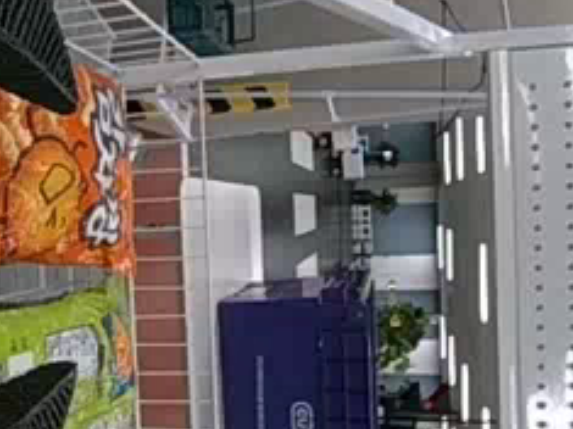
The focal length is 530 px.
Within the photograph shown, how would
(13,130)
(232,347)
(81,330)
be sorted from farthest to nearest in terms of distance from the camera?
(232,347), (81,330), (13,130)

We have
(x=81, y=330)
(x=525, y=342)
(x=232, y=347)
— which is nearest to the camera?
(x=81, y=330)

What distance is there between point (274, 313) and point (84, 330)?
75.4 centimetres

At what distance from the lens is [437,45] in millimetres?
435

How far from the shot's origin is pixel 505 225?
0.44 metres

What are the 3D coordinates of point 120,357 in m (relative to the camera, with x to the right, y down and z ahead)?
(-0.133, 0.115, 0.418)

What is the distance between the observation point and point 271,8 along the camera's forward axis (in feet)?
7.23

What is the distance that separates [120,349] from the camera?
0.42 meters

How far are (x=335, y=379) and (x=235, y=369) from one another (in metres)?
0.22

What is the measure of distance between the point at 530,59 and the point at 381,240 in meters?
7.97

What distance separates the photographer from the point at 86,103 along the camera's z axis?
1.199ft

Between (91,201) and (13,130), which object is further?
(91,201)

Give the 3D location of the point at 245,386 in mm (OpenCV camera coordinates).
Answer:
(-90, 371, 1123)

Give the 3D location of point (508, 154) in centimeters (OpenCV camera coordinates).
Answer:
(18.6, -5.0, 44.5)

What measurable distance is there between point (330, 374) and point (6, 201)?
2.906ft

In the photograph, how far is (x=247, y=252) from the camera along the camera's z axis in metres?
1.34

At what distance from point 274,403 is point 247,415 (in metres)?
0.07

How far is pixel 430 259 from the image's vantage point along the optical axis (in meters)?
8.03

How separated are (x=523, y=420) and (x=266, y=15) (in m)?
2.05

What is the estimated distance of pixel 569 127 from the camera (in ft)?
1.45

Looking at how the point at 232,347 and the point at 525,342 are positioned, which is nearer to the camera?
the point at 525,342

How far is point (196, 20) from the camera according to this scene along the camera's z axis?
1895 mm
